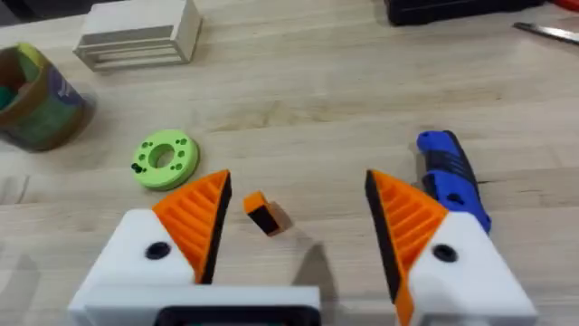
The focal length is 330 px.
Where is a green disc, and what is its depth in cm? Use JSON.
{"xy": [159, 177], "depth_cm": 43.2}
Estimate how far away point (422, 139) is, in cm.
38.9
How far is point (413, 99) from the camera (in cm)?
44.7
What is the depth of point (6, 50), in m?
0.469
